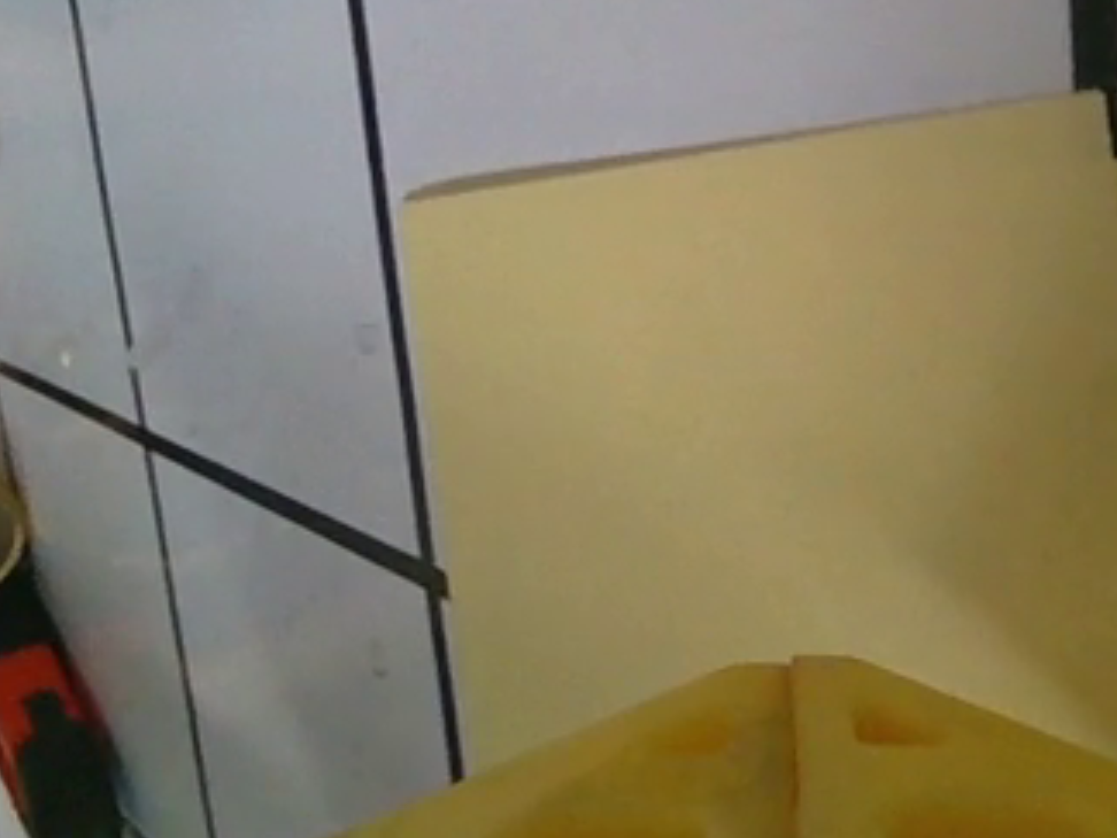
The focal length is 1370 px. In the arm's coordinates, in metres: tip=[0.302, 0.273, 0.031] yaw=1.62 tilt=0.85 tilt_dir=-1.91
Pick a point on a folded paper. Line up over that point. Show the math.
Folded paper: at (763, 429)
Going straight down, the gripper lands at: (972, 639)
Offset right in the image ≈ -0.022 m
Offset up in the image ≈ 0.013 m
Image right, in the arm's axes = (cos(yaw), sin(yaw)) = (cos(1.62), sin(1.62)) = (-0.049, 0.999)
Image up, in the arm's axes = (-sin(yaw), cos(yaw)) = (-0.999, -0.049)
Move = offset right × image right + offset up × image up = -0.022 × (-0.049, 0.999) + 0.013 × (-0.999, -0.049) = (-0.012, -0.023) m
Target = tip + move = (0.302, 0.273) + (-0.012, -0.023) = (0.290, 0.250) m
Length of the move = √((-0.012)² + (-0.023)²) = 0.026 m
Lined up before moving (within 0.02 m)? 0.026 ≥ 0.02, so no
